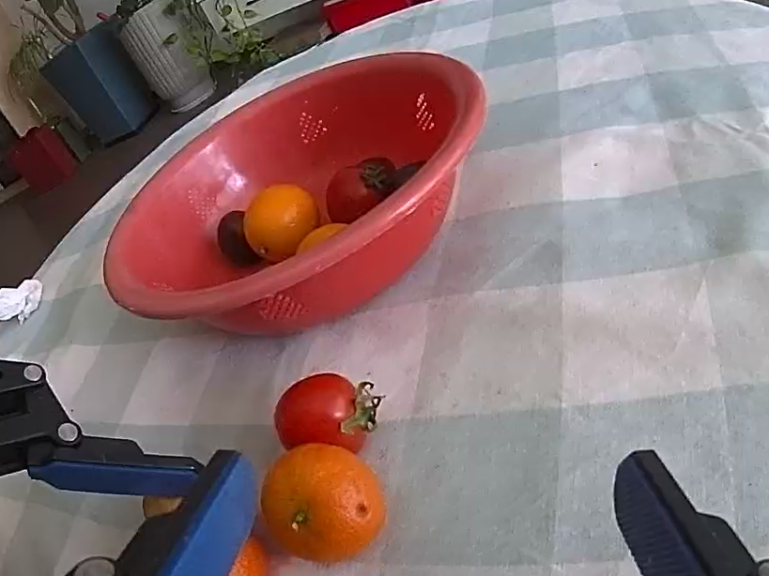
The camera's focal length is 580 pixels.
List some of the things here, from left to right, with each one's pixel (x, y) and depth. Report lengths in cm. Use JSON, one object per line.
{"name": "red storage box", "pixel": [41, 157], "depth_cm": 224.6}
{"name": "red plastic basket", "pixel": [162, 259], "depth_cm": 26.8}
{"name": "orange fruit", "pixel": [276, 221], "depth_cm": 26.7}
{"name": "red tomato", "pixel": [319, 408], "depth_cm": 18.5}
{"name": "orange fruit", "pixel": [320, 503], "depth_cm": 15.8}
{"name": "red tomato", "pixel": [355, 189], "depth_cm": 26.7}

